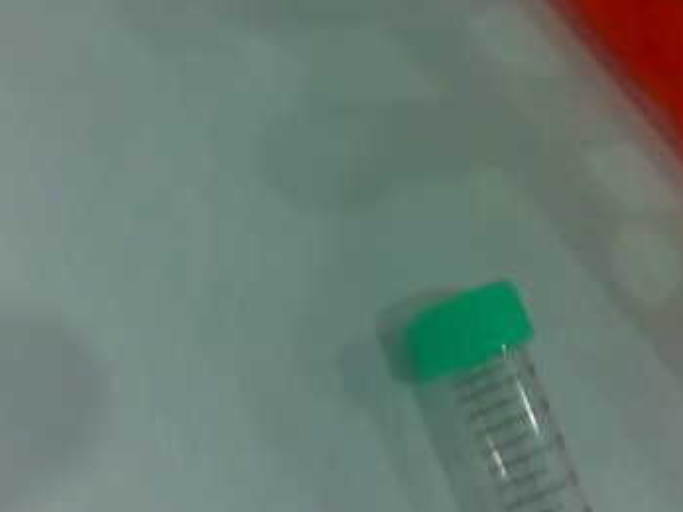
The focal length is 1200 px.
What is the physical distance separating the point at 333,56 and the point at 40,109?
0.180ft

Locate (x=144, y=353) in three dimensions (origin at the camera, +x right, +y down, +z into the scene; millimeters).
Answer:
(-31, 15, 196)

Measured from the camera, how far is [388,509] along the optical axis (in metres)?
0.201

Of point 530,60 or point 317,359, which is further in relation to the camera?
point 530,60

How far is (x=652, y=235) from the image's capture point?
23.8cm

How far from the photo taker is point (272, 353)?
20.3cm

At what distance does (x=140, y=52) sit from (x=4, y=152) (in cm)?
3.0

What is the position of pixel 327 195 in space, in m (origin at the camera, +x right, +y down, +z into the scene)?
(-0.003, -0.011, 0.216)

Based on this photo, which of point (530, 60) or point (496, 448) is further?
point (530, 60)

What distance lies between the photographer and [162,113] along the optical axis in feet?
0.692

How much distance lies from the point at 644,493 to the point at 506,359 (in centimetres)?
4.1

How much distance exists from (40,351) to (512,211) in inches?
3.56

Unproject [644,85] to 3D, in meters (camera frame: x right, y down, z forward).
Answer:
(0.063, -0.035, 0.243)

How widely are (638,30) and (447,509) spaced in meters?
0.106

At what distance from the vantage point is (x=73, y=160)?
0.203m

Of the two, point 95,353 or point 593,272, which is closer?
point 95,353

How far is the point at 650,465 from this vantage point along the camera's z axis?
0.221 meters

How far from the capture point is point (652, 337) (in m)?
0.230

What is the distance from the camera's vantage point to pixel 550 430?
0.654 ft

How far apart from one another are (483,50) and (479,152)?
2.3cm

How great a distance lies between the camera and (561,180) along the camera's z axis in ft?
0.770
